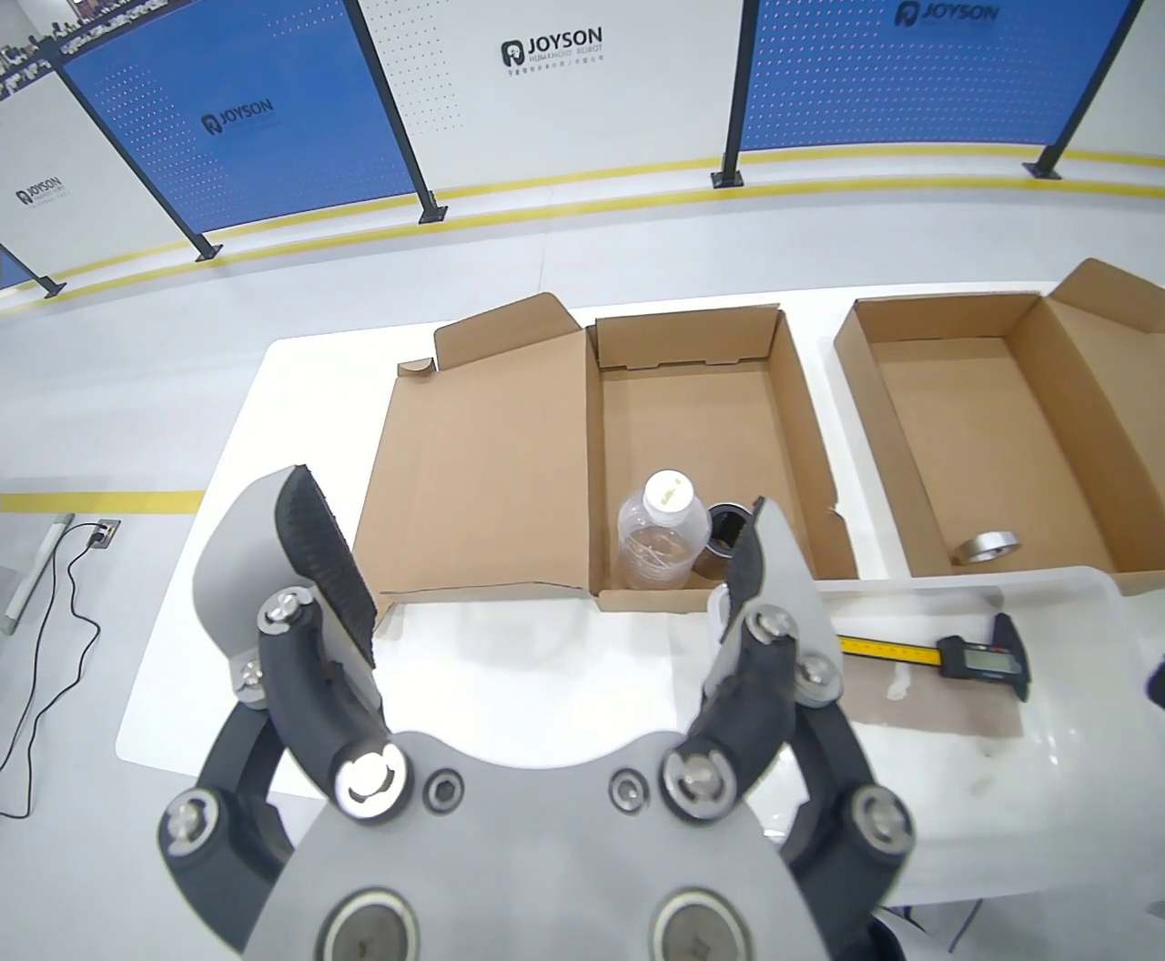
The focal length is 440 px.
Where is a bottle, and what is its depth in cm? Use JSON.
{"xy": [665, 525], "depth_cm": 28.3}
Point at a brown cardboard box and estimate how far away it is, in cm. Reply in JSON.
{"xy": [515, 445], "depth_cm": 47.0}
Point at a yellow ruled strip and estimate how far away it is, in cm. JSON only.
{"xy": [867, 652], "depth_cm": 36.2}
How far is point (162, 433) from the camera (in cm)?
176.8
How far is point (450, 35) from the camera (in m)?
1.623
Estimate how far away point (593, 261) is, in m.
1.890
